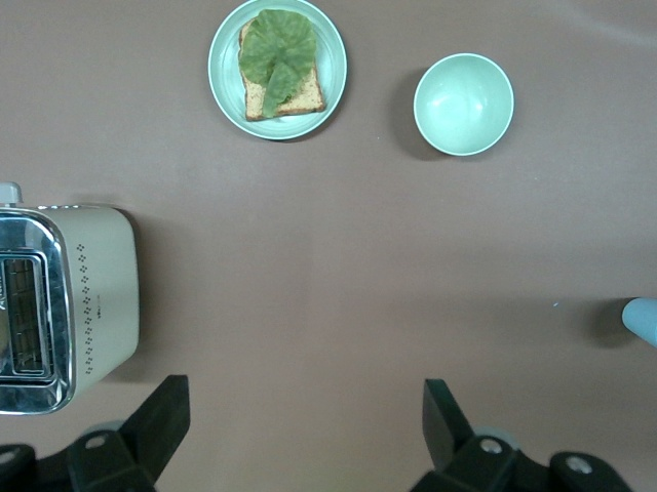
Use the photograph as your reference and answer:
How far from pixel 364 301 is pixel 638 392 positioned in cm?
46.8

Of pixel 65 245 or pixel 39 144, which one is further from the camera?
pixel 39 144

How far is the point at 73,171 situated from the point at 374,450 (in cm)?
66.2

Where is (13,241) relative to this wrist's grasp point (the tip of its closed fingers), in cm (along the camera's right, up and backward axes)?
(-34.7, 7.2, -27.9)

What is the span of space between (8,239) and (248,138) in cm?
32.6

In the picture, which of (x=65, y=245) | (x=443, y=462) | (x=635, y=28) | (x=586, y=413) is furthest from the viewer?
(x=586, y=413)

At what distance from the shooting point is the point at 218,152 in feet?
1.99

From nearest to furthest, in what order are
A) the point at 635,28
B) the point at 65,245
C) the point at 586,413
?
1. the point at 65,245
2. the point at 635,28
3. the point at 586,413

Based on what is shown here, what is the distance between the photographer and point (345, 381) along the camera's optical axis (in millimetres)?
650

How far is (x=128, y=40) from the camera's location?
0.59m

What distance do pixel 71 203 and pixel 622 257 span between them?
34.07 inches

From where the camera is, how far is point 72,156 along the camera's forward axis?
2.006 feet

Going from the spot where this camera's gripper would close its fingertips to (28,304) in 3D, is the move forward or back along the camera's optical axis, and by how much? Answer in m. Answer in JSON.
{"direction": "forward", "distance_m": 0.306}

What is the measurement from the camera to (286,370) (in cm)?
65.0

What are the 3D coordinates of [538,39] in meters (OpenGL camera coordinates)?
(0.300, 0.307, -0.573)

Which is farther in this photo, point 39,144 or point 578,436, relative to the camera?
point 578,436

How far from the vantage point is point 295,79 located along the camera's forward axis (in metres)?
0.55

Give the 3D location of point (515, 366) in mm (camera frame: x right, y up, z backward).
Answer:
(298, -188, -639)

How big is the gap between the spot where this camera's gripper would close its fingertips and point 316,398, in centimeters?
52.4

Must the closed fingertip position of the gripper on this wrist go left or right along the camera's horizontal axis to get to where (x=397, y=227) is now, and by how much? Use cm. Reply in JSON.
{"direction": "right", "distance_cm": 11.2}

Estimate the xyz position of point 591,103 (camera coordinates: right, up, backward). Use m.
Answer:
(0.384, 0.218, -0.583)

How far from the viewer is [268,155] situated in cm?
60.5

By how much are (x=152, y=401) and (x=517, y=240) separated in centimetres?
59.9

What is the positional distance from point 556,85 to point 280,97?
0.41 meters

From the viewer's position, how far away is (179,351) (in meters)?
0.65

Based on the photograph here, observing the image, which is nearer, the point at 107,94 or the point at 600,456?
the point at 107,94

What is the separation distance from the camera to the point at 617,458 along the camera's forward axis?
2.153 ft
